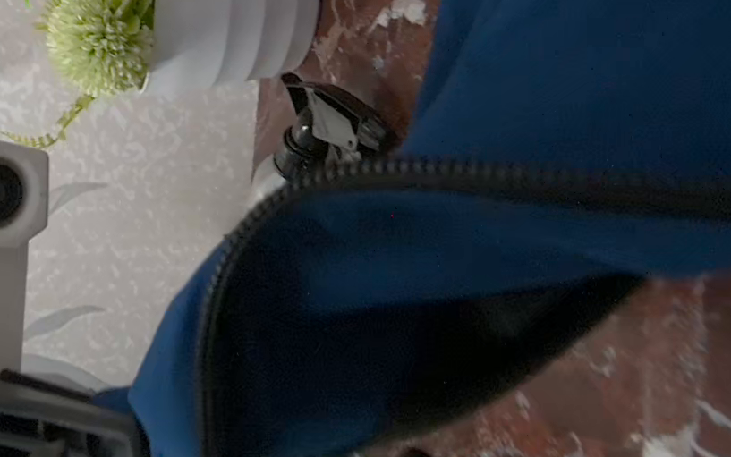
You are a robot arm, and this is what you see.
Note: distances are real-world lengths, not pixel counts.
<question>How far are the point at (x=73, y=66) and the point at (x=239, y=52) from each other? No need to be exact.</question>
<answer>11 centimetres or so.</answer>
<question>I'd like to know the distance between the point at (x=39, y=91) and the point at (x=115, y=43). No need to be exact.</question>
<answer>Looks like 23 centimetres.</answer>
<question>Determine whether the point at (x=61, y=358) or the point at (x=39, y=91) is closer to the camera.</question>
<answer>The point at (x=39, y=91), by the look of it.</answer>
<question>depth check: the point at (x=239, y=52) beyond the point at (x=21, y=106)?</question>
<answer>No.</answer>
<question>What is the direct line distance between the point at (x=21, y=106) and the point at (x=61, y=358)? No need to be exact.</question>
<answer>Around 25 centimetres, point to point.</answer>
